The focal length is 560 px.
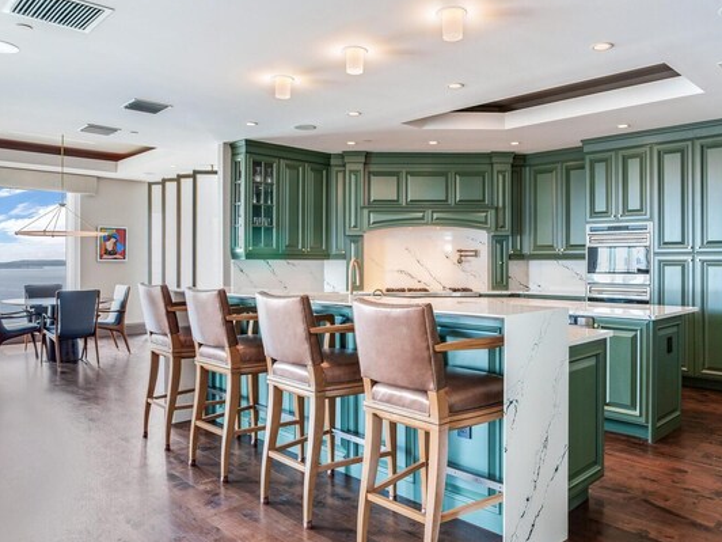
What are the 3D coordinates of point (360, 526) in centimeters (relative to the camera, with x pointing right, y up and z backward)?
(0, -103, -228)

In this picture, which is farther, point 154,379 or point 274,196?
point 274,196

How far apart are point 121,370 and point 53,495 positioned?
150 inches

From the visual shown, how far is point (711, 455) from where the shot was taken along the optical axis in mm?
3319

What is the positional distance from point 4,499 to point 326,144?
4340mm

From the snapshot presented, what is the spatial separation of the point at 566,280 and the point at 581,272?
0.21 meters

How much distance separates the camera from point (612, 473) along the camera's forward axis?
10.1 ft

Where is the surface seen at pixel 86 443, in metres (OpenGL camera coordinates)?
(-1.81, -1.14, -3.82)

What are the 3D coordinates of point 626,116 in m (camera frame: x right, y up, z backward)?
(2.32, 1.35, -4.82)

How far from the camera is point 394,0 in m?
2.76

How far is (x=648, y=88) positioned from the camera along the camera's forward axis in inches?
175

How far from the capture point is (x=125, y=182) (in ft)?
31.7

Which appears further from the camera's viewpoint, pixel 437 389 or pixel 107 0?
pixel 107 0

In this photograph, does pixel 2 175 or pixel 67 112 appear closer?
pixel 67 112

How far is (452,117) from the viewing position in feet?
17.7

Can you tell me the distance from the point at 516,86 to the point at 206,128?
297cm

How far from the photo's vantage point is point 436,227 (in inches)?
265

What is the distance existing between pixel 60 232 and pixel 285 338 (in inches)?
221

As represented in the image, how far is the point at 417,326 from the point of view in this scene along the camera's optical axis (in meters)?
2.04

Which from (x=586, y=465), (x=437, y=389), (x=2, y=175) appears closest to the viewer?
(x=437, y=389)

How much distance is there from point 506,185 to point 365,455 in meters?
4.71

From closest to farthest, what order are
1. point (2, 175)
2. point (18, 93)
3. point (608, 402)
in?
point (608, 402) → point (18, 93) → point (2, 175)

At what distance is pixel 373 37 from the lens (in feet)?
10.6
